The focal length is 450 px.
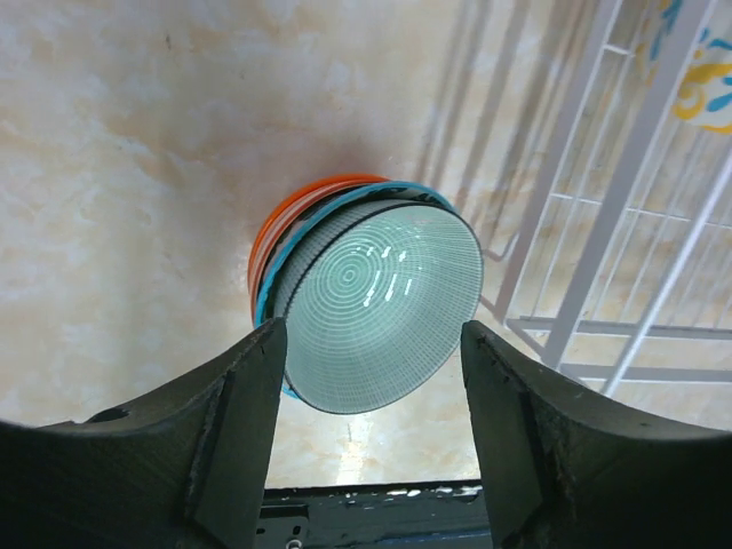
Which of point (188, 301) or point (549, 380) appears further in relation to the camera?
point (188, 301)

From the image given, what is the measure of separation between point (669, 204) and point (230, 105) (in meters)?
0.340

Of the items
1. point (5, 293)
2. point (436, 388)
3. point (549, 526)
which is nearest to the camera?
point (549, 526)

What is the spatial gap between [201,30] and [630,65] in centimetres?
27.4

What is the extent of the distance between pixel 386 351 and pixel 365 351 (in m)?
0.012

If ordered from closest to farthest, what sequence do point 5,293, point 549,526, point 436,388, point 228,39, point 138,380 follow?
point 549,526 → point 228,39 → point 5,293 → point 138,380 → point 436,388

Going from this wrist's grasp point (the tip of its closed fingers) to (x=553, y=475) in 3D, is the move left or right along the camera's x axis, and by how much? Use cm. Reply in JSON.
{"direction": "right", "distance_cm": 3.0}

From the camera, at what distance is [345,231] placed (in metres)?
0.175

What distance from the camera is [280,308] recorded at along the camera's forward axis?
180 millimetres

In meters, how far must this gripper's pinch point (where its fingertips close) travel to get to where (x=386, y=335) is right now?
0.110

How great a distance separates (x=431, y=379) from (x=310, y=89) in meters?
0.237

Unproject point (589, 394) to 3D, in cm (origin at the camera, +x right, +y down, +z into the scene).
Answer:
(4.2, 2.3, 8.7)

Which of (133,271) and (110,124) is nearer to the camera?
(110,124)

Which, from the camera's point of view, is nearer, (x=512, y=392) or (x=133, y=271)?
(x=512, y=392)

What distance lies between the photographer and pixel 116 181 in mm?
247

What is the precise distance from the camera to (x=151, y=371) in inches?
11.77

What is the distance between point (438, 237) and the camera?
0.220 meters

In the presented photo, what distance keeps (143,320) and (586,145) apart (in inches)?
12.72

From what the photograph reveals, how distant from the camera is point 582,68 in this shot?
283mm

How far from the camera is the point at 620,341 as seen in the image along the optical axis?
1.337 ft

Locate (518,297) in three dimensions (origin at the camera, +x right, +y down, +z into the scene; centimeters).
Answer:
(11.7, 1.8, 35.5)

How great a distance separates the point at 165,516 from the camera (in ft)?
0.224

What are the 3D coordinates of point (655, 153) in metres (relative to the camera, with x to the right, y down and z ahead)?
(0.215, -0.092, 0.334)

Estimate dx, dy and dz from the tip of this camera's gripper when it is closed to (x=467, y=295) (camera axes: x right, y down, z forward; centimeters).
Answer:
(5.0, -0.8, 9.2)

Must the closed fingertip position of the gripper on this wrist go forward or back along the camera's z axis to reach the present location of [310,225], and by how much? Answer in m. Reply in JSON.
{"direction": "forward", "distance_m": 0.034}

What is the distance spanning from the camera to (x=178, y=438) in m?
0.071

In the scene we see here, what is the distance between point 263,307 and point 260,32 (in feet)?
0.498
